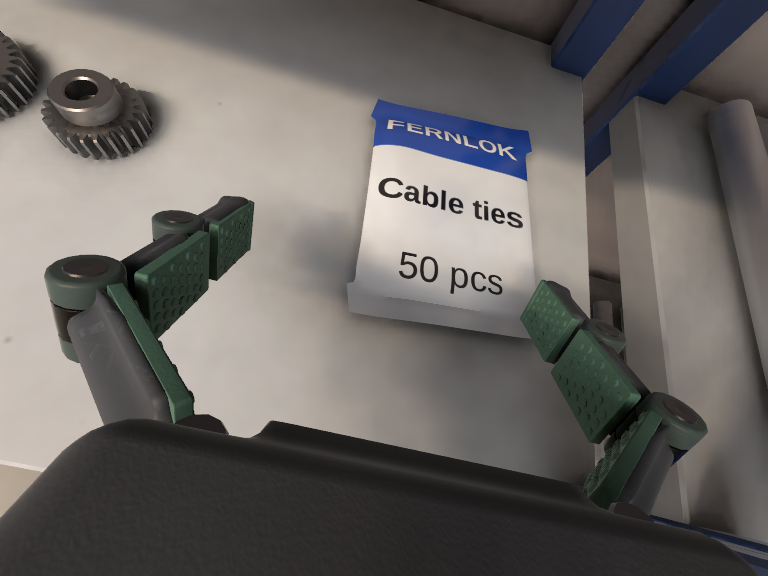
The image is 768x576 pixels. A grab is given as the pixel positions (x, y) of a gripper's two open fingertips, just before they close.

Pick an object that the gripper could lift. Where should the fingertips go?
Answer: [[37, 148], [165, 104]]

